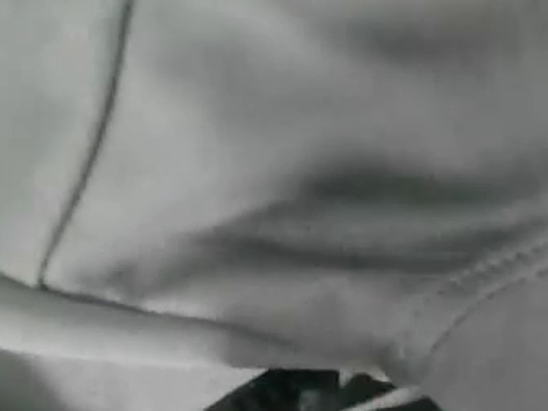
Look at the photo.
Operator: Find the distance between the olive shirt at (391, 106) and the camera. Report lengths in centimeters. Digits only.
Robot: 9.5
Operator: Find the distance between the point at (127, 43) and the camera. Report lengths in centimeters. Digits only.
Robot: 9.7
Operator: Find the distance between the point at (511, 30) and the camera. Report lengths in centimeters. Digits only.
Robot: 9.0
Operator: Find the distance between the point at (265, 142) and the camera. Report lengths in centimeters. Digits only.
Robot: 9.9
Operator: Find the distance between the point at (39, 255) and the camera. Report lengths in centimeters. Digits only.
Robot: 10.8
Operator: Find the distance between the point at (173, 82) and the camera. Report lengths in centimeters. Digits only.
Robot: 9.7
